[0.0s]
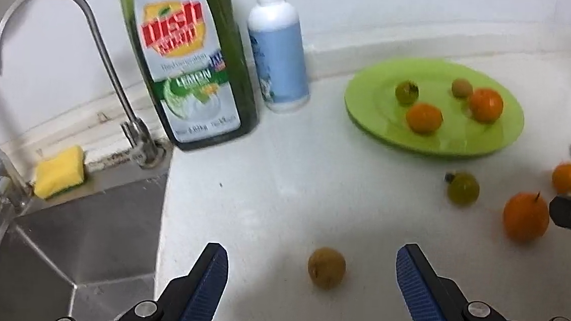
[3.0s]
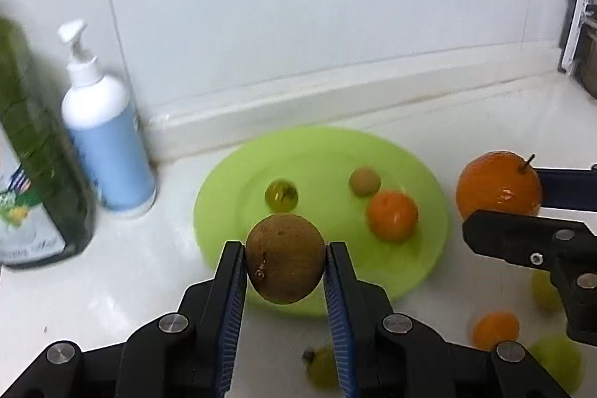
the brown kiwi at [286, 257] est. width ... 2.3 cm
